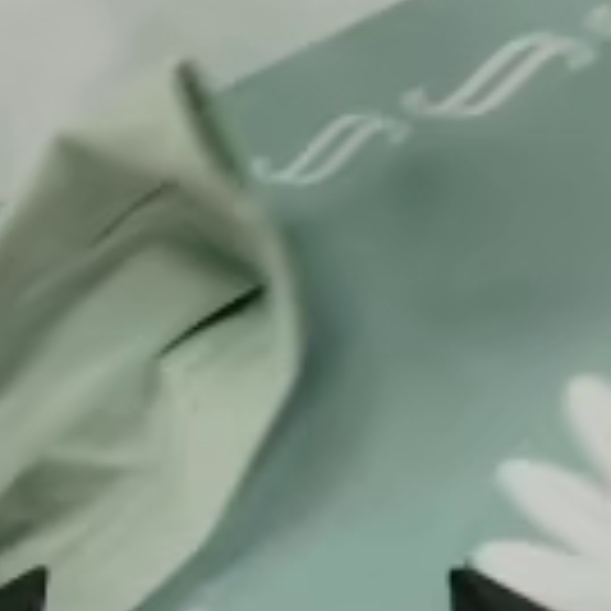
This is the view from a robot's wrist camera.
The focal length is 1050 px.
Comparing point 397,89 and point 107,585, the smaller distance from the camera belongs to point 397,89.
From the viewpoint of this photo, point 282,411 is 0.237 meters away.
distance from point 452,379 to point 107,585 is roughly 0.108 meters
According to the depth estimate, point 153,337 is 0.238 meters from the camera.
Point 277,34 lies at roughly 0.213 meters from the camera.
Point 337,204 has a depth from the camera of 0.218 meters.
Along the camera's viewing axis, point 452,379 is 0.220 meters out.
